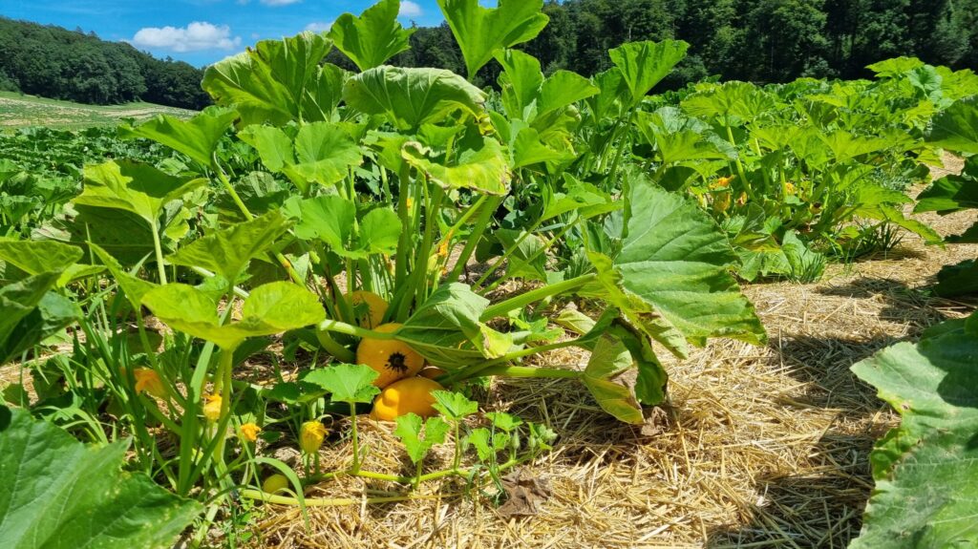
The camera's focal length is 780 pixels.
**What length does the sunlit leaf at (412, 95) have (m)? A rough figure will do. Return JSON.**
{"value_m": 0.3}

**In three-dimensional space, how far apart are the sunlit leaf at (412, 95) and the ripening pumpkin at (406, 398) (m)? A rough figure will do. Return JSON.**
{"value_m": 0.7}

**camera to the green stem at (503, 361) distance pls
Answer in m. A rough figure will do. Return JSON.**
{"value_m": 1.8}

